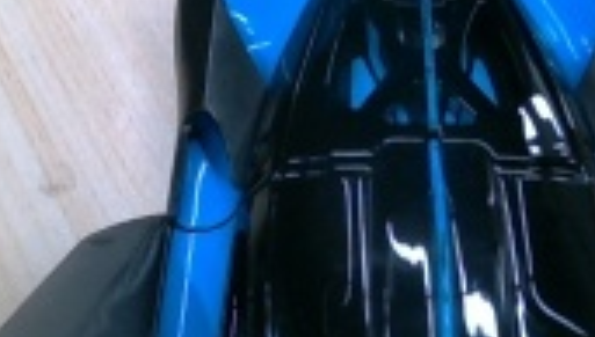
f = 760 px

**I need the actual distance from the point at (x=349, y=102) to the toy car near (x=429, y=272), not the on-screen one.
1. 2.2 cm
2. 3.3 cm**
1.

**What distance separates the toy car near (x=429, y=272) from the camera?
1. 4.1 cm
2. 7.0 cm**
2.

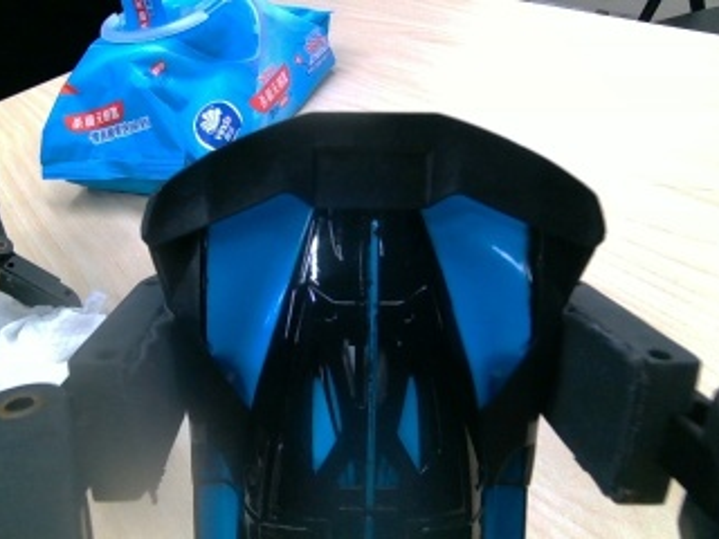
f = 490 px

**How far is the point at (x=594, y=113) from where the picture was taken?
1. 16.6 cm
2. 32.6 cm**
2.

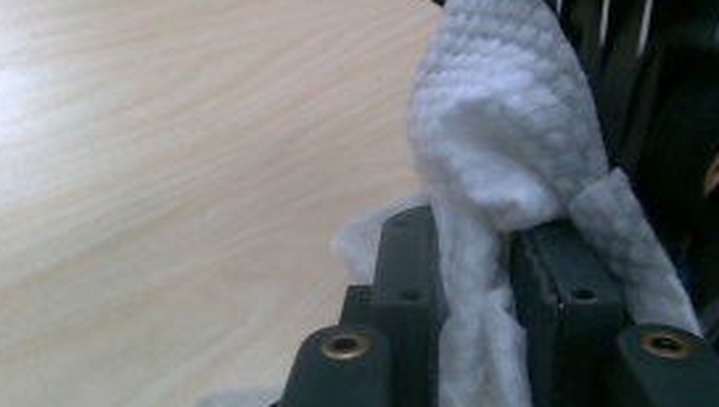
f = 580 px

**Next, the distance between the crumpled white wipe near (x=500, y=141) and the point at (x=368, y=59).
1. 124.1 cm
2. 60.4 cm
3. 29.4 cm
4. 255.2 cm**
3.

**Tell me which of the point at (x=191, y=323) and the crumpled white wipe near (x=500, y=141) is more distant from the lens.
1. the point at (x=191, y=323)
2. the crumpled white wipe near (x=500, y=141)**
1.

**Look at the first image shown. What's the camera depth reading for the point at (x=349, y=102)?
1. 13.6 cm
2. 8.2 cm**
2.

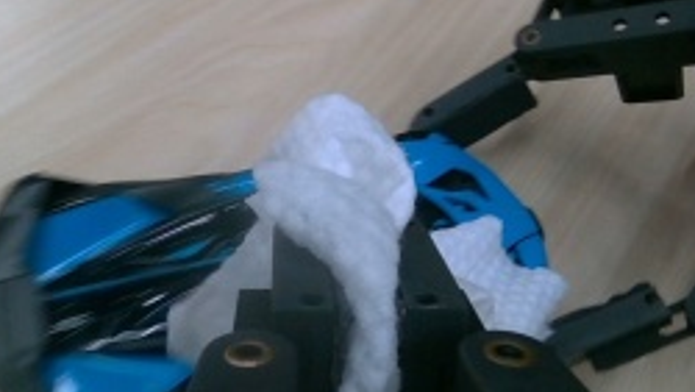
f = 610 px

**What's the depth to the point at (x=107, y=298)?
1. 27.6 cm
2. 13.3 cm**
2.

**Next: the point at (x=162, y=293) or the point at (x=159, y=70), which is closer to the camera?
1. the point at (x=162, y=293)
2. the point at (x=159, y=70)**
1.

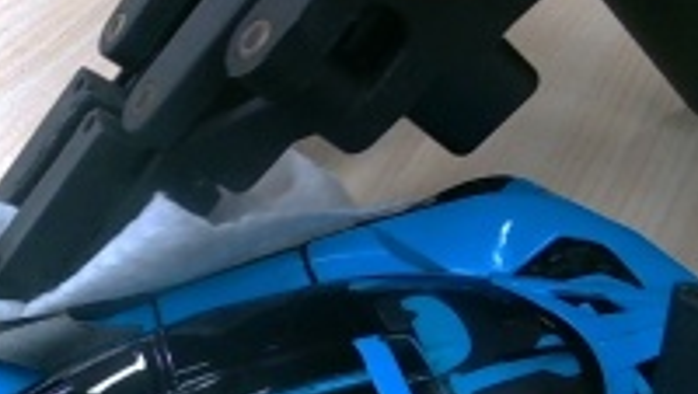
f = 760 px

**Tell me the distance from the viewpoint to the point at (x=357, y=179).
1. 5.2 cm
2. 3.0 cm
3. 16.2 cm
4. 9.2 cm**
3.

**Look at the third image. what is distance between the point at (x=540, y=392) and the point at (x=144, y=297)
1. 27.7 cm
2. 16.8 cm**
2.

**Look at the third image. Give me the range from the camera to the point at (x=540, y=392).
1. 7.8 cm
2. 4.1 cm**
1.

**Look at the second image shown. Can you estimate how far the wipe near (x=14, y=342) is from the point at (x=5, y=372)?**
1.4 cm.

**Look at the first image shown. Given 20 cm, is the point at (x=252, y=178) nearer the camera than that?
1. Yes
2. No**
1.

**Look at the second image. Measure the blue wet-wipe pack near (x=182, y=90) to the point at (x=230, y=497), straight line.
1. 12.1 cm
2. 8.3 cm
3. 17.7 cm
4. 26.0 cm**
4.

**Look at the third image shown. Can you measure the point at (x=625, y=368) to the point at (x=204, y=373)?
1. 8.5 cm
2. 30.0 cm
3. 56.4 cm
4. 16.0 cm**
4.

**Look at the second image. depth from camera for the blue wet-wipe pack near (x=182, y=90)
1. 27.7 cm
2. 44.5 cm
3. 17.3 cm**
1.

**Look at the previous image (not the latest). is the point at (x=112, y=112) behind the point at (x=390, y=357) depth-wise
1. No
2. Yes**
2.

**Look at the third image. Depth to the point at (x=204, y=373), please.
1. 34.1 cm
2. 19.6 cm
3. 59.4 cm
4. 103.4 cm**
2.

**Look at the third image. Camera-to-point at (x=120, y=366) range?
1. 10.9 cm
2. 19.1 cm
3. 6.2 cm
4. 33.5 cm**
2.

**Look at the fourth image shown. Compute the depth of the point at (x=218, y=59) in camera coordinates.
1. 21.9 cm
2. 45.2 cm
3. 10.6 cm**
1.

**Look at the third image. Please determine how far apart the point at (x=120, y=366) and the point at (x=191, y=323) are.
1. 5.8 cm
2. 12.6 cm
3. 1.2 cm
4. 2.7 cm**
4.

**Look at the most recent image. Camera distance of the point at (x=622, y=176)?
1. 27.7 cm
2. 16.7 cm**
2.

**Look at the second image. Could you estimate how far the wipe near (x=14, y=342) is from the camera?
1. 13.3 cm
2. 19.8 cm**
2.

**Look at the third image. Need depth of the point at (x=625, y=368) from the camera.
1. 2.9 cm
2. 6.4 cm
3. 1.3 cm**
2.

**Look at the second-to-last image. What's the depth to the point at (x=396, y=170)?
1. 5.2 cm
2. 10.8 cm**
2.

